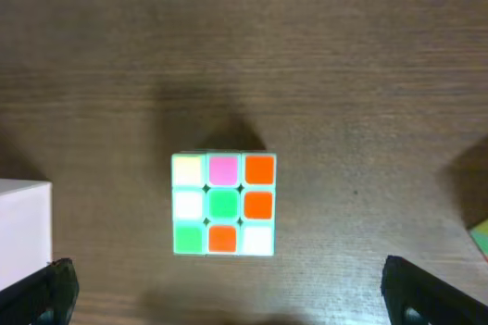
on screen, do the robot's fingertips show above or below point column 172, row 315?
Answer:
above
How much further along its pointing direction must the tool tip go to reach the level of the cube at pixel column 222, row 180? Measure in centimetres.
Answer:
~7 cm
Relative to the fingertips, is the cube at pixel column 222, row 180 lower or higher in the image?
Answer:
higher
